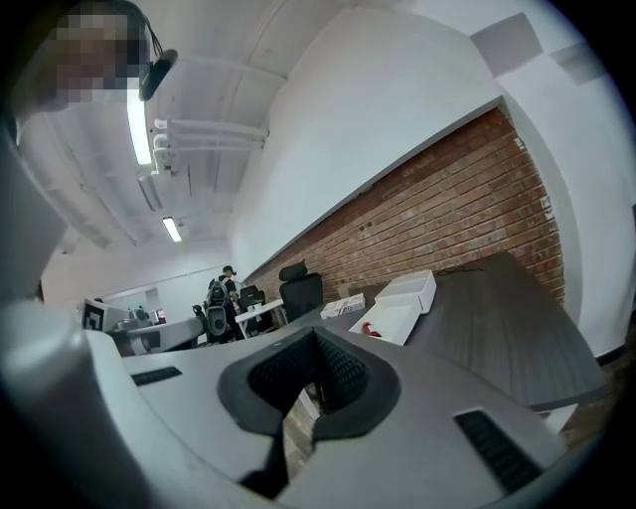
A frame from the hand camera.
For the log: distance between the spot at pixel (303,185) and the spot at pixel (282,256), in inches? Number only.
45.7
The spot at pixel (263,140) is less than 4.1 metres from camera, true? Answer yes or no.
yes
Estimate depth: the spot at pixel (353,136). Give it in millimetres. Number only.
840
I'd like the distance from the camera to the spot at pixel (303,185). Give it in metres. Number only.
1.307
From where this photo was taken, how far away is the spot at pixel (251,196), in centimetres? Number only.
231.1
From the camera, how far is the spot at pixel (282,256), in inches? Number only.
85.3
